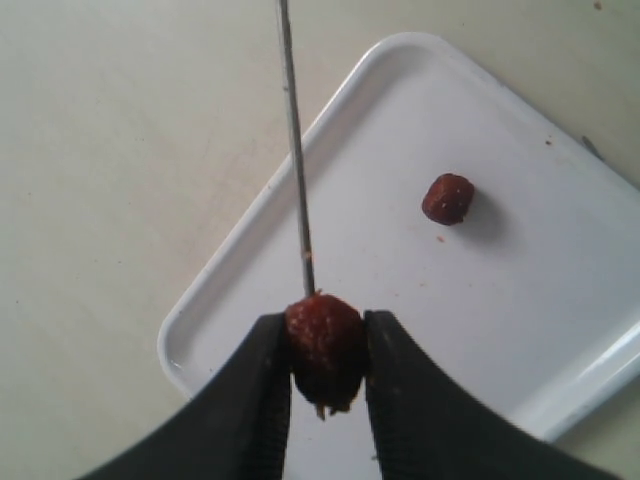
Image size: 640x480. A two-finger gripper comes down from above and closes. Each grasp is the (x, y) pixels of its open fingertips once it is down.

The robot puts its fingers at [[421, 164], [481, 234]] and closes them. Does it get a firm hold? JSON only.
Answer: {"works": true}

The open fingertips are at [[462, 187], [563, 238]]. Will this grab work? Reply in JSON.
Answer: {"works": false, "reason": "finger_hits_object"}

